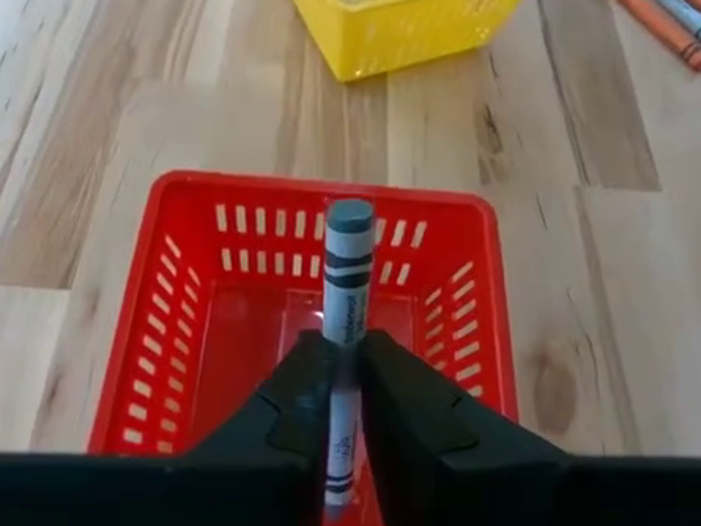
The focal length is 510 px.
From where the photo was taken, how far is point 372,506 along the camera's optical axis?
0.591ft

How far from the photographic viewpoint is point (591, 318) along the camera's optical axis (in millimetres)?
226

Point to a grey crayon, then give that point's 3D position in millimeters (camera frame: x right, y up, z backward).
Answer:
[344,279], at (-1, -3, -93)

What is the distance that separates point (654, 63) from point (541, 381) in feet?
0.665

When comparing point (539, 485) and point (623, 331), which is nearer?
point (539, 485)

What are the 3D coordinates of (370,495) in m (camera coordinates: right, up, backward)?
(0.007, -0.083, -0.182)

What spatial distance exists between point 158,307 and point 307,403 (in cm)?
10.7

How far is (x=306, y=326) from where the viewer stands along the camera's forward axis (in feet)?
0.677

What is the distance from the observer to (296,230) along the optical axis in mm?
193

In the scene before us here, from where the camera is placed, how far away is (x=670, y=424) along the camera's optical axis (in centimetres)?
21.0

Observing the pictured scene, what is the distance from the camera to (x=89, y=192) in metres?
0.222

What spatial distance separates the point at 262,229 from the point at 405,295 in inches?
2.62

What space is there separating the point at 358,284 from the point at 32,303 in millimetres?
169

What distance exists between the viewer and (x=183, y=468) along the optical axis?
33mm

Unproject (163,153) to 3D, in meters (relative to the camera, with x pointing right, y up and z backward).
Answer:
(-0.090, 0.052, -0.236)

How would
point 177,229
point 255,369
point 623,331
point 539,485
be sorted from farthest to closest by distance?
point 623,331 > point 255,369 > point 177,229 > point 539,485

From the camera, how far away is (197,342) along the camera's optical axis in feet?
0.632

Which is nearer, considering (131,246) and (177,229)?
(177,229)
